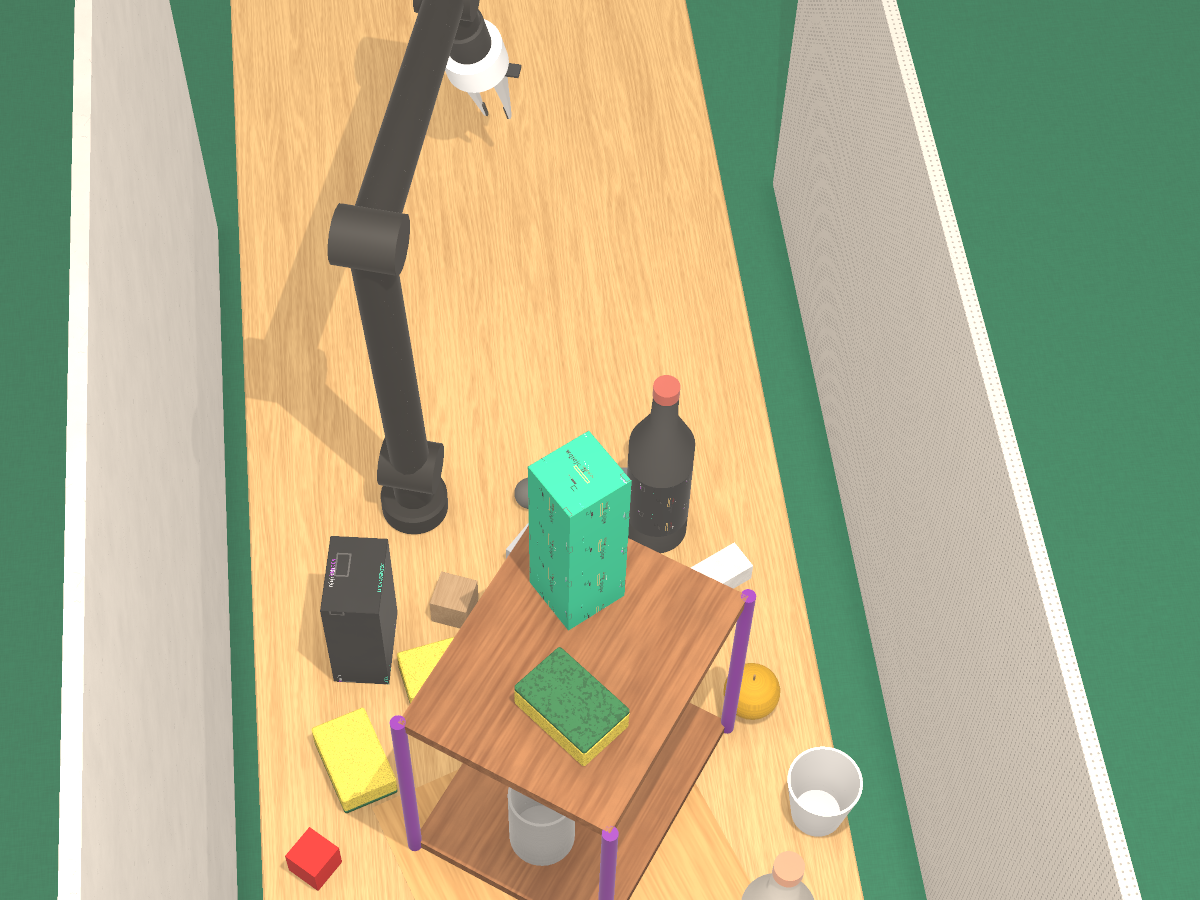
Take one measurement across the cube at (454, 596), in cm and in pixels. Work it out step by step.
Physical span ≈ 5.9 cm
Edges: (448, 624), (460, 576)
Span in pixels = √((460 - 448)² + (624 - 576)²) = 49 px
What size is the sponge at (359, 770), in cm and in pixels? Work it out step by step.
Physical span ≈ 10.4 cm
Edges: (337, 718), (373, 802)
Span in pixels = √((373 - 337)² + (802 - 718)²) = 91 px
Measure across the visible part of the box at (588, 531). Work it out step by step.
Physical span ≈ 9.7 cm
Edges: (529, 531), (628, 531)
Span in pixels = 628 - 529 = 99 px
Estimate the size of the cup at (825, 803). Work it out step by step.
Physical span ≈ 9.6 cm
Edges: (825, 747), (825, 835)
Span in pixels = 835 - 747 = 88 px
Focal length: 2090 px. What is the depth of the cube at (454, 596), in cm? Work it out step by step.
Distance = focal length · physical span / span in pixels = 2090 · 5.9 / 49 = 251.7 cm
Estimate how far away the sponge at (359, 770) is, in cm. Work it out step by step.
Distance = focal length · physical span / span in pixels = 2090 · 10.4 / 91 = 238.9 cm
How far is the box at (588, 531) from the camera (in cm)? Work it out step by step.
Distance = focal length · physical span / span in pixels = 2090 · 9.7 / 99 = 204.8 cm
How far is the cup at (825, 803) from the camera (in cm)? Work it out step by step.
Distance = focal length · physical span / span in pixels = 2090 · 9.6 / 88 = 228.0 cm
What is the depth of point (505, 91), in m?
2.574
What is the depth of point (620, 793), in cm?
201.3
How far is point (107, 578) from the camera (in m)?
2.160
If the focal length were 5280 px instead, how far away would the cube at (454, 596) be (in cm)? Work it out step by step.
Distance = focal length · physical span / span in pixels = 5280 · 5.9 / 49 = 635.8 cm
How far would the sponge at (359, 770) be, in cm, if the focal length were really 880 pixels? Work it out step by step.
Distance = focal length · physical span / span in pixels = 880 · 10.4 / 91 = 100.6 cm
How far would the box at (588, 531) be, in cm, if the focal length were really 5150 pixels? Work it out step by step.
Distance = focal length · physical span / span in pixels = 5150 · 9.7 / 99 = 504.6 cm
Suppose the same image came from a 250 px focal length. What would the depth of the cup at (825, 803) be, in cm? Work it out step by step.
Distance = focal length · physical span / span in pixels = 250 · 9.6 / 88 = 27.3 cm
